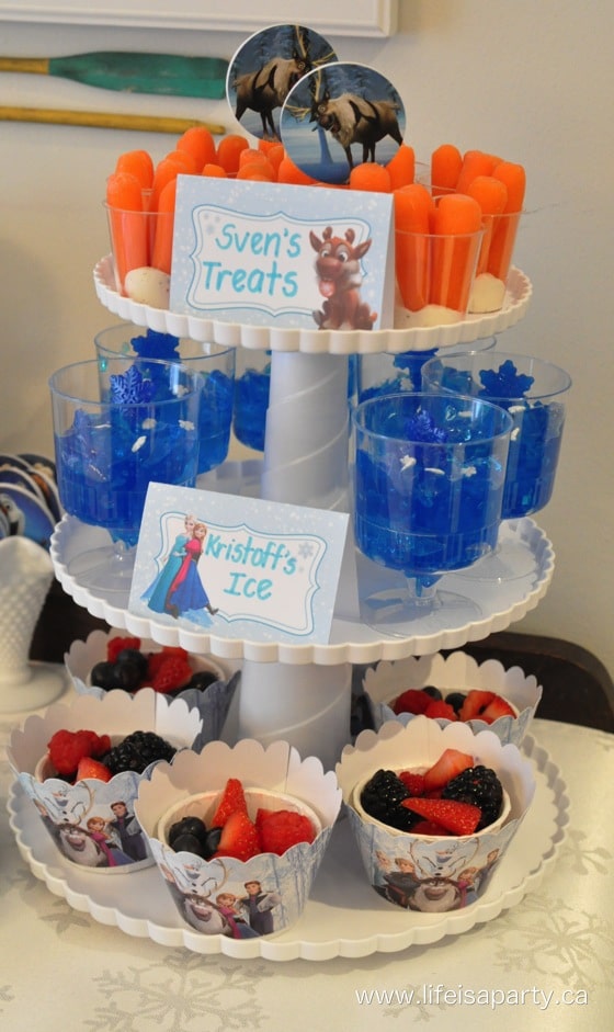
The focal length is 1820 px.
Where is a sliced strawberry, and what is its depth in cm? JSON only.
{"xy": [447, 814], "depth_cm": 75.2}
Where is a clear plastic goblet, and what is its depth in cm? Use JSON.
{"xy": [425, 496], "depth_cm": 71.6}
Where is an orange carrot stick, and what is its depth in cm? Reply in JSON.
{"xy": [412, 244], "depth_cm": 69.5}
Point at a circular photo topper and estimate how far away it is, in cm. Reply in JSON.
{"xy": [341, 121], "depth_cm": 70.0}
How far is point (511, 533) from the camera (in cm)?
83.7
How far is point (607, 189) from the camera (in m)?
0.893
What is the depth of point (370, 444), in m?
0.721
